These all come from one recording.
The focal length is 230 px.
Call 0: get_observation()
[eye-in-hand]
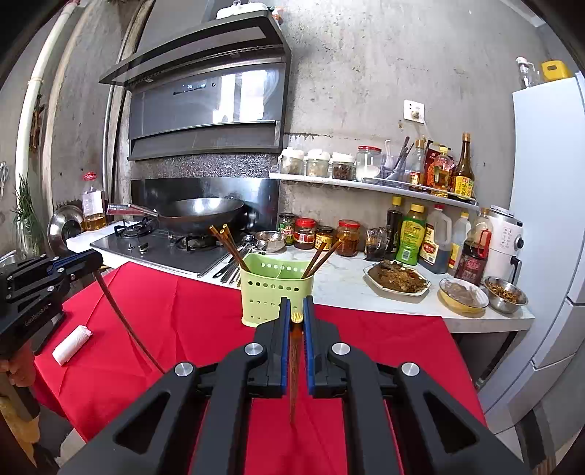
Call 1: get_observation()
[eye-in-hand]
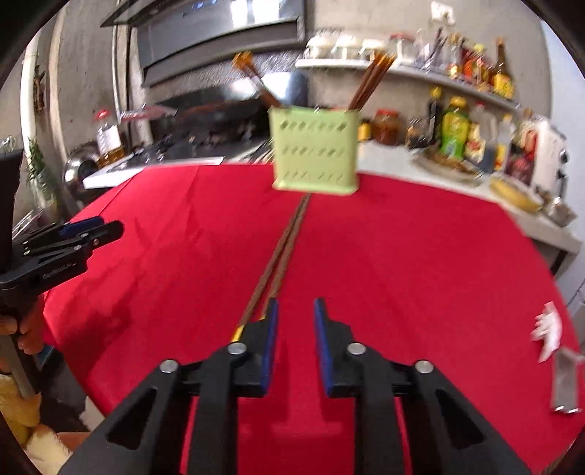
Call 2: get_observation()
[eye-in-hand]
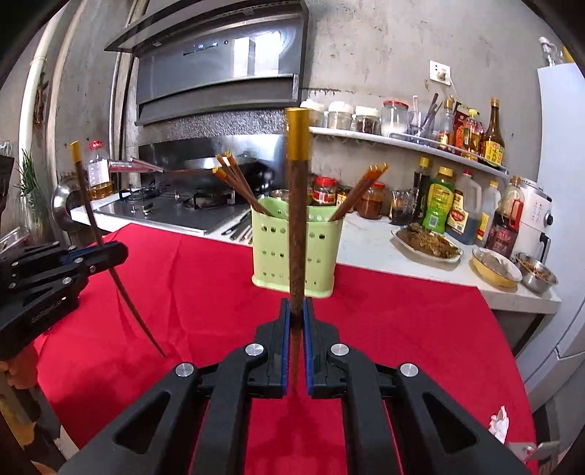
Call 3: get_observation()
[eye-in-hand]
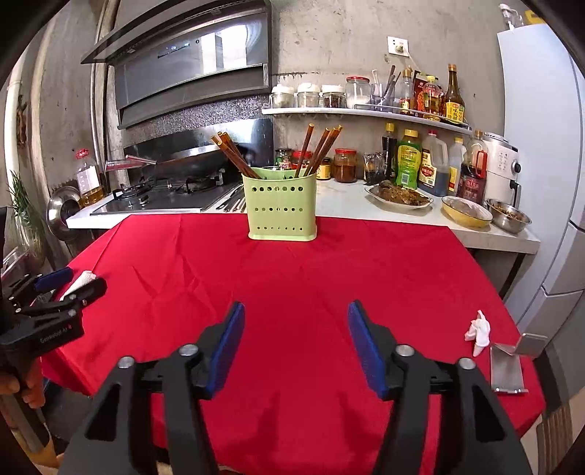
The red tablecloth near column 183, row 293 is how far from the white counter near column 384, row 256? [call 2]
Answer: Close to 44.9 centimeters.
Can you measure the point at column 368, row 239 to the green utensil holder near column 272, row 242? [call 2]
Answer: Roughly 35.4 centimeters in a straight line.
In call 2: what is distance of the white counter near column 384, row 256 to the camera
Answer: About 52.2 centimeters.
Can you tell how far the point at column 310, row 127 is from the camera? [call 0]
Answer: Around 79.9 centimeters.
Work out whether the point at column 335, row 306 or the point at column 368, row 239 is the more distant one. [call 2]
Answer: the point at column 368, row 239
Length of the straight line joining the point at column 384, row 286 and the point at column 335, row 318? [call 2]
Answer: Around 13.7 centimeters.
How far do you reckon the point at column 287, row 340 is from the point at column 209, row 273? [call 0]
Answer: 62.7 centimeters or so.
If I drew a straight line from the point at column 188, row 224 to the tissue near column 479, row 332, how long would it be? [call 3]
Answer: I get 63.8 centimeters.
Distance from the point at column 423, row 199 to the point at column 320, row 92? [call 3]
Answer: I'd say 52.9 centimeters.
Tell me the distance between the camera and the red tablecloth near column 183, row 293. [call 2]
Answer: 34.5 centimeters.
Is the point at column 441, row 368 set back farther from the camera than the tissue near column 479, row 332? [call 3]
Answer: no
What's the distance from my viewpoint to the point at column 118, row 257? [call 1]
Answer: I'd estimate 24.2 centimeters.
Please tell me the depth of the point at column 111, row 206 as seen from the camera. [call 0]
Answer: 53.5 centimeters from the camera.
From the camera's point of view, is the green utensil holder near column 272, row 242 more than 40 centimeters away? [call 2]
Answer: no
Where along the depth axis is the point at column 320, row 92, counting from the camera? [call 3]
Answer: The point at column 320, row 92 sits about 68.1 centimeters away.
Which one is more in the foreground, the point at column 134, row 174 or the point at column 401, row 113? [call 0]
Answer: The point at column 401, row 113 is nearer the lens.
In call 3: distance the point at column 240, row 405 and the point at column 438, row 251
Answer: I'd say 44.4 centimeters.
